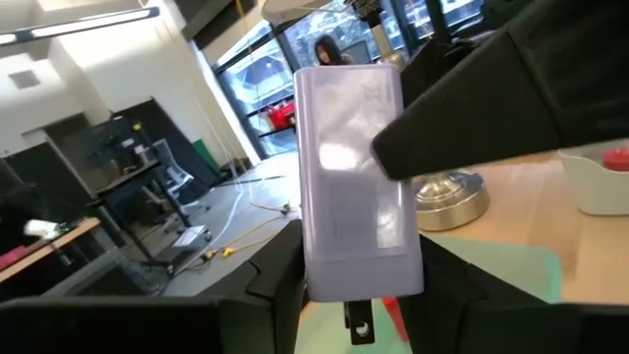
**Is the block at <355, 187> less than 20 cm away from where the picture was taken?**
Yes

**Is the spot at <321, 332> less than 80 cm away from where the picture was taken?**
Yes

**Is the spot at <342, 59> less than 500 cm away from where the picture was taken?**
Yes

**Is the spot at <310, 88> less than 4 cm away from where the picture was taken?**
No

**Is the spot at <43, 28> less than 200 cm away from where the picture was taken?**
No

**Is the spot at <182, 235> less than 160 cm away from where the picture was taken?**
No

